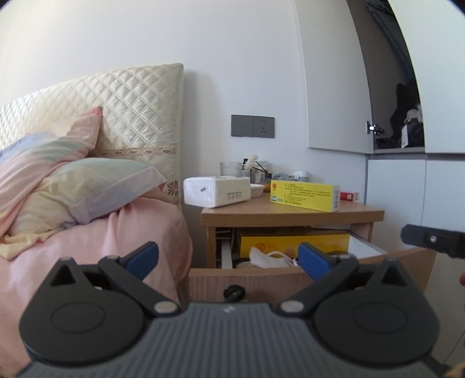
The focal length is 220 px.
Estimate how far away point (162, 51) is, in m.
0.75
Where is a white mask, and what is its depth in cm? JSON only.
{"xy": [266, 259], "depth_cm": 39.5}
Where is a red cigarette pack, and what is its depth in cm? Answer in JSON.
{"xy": [349, 195], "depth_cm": 54.1}
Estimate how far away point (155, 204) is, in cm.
55.3
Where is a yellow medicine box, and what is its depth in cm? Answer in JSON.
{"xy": [304, 195], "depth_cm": 43.5}
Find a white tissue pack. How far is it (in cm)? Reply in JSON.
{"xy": [216, 192], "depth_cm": 41.8}
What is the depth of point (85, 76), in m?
0.64
